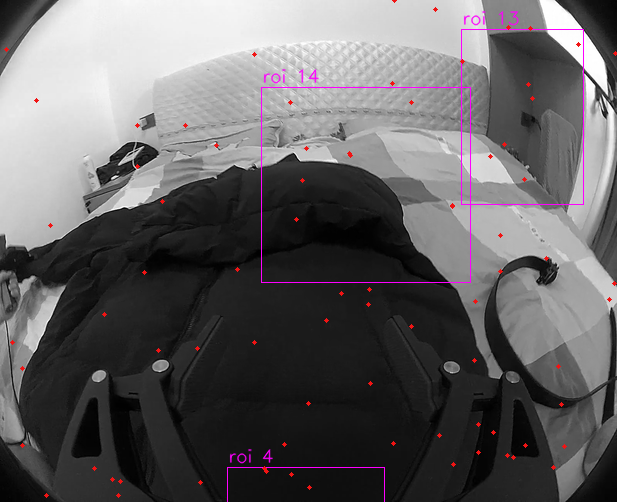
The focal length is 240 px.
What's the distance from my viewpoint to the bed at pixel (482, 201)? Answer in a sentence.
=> The camera is separated from the bed at pixel (482, 201) by 478 millimeters.
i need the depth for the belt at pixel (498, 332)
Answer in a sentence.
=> In camera coordinates, the belt at pixel (498, 332) has a depth of 195 millimeters.
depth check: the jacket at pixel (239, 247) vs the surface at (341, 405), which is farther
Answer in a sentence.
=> Checking the jacket at pixel (239, 247) against the surface at (341, 405), the farther from the camera turns out to be the jacket at pixel (239, 247).
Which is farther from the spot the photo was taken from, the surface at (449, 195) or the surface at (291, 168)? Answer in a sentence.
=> Checking the surface at (449, 195) against the surface at (291, 168), the farther from the camera turns out to be the surface at (449, 195).
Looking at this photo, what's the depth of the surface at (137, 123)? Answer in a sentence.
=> The surface at (137, 123) lies at roughly 1047 millimeters from the camera.
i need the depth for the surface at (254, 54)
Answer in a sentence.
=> The surface at (254, 54) lies at roughly 772 millimeters from the camera.
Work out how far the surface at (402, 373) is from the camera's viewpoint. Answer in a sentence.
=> In camera coordinates, the surface at (402, 373) has a depth of 85 millimeters.
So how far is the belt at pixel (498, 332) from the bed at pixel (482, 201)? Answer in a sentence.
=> The Euclidean distance from the belt at pixel (498, 332) to the bed at pixel (482, 201) measures 434 millimeters.
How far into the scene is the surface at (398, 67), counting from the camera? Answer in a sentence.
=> The surface at (398, 67) sits 753 millimeters from the camera.
